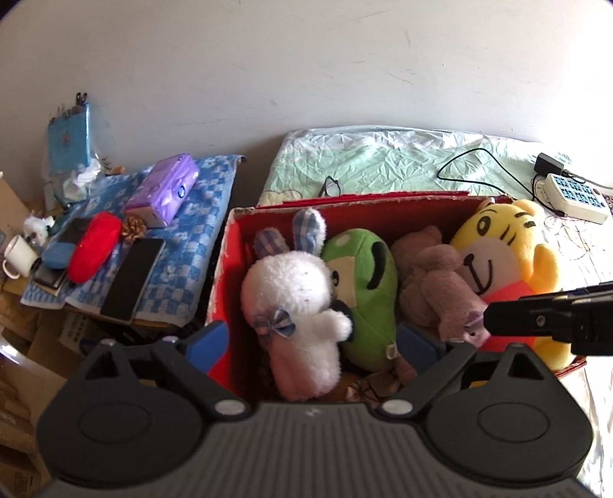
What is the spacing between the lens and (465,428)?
1.91 inches

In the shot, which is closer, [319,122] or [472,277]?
[472,277]

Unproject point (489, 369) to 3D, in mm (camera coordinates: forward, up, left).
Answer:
(78, -38, -58)

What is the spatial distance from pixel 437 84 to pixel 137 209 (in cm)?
66.7

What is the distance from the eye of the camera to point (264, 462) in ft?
0.142

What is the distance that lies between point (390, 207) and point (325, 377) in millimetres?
166

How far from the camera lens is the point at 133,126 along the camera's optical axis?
24.52 inches

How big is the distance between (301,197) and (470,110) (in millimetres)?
457

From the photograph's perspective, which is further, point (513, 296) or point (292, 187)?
point (292, 187)

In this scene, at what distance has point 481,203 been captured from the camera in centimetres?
25.9

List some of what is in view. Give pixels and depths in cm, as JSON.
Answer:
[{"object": "dark phone", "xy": [132, 280], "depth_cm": 40.6}, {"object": "yellow tiger", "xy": [506, 253], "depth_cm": 19.9}, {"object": "brown bear", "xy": [433, 284], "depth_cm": 21.7}, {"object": "green plush", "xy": [368, 291], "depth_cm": 23.6}, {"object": "green sheet", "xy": [387, 161], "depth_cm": 52.5}, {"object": "purple tissue pack", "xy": [163, 190], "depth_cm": 46.7}]

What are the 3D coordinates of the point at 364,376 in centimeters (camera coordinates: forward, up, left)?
(24.3, -11.1, -4.4)

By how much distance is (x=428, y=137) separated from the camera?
1.833 feet

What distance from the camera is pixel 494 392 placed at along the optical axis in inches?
2.32

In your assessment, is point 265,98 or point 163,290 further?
point 265,98

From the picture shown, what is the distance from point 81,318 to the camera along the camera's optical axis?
2.860ft

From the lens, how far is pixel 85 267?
0.396 meters

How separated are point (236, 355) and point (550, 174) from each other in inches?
25.42
